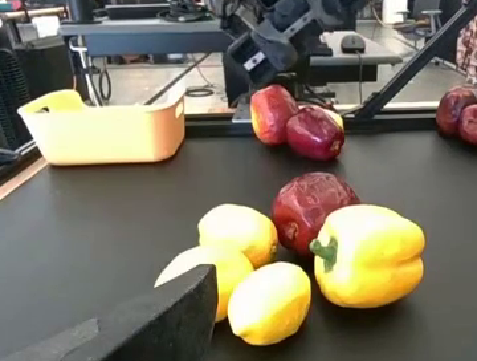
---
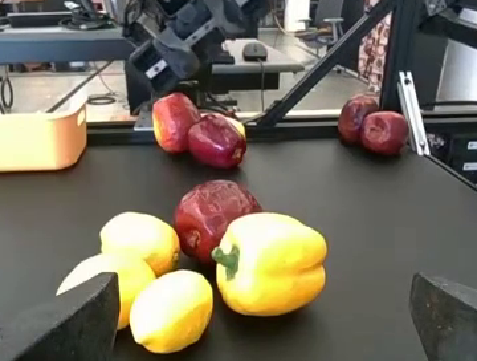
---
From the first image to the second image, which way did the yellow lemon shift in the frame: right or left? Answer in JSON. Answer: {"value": "left"}
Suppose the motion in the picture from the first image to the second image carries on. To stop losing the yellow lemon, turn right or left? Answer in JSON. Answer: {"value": "left"}
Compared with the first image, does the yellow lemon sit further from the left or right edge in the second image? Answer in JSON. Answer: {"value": "right"}
